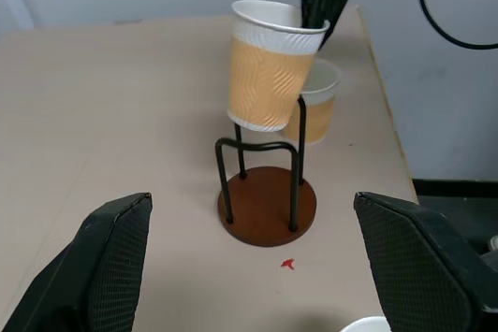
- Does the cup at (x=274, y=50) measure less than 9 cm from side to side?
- Yes
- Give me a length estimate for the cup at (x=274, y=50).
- 10.5 cm
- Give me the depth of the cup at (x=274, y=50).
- 26.9 cm
